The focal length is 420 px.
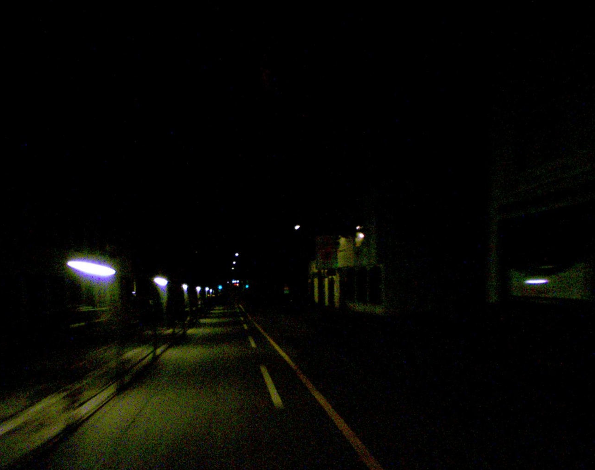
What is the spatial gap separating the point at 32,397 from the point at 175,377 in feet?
8.70

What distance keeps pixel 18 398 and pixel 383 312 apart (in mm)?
19667

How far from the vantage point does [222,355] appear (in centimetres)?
1065

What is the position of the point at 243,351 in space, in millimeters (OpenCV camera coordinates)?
(-1536, 3212, 11339)

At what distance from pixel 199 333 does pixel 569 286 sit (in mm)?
12630

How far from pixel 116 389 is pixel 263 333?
9511 millimetres

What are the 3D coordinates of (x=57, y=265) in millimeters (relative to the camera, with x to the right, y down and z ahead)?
(-16617, 1945, 27114)

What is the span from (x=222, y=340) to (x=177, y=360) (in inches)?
171

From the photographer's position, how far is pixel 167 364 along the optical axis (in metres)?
9.44

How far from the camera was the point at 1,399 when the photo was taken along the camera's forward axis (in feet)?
20.1

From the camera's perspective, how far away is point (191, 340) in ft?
47.4

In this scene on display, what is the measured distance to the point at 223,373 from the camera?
826cm

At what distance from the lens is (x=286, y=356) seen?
1051cm

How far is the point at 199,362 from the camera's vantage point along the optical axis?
32.0ft

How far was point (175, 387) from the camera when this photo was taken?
7.17m

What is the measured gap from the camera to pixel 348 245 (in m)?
28.8

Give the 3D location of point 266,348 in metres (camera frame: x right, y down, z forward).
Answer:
(-0.92, 3.25, 11.90)
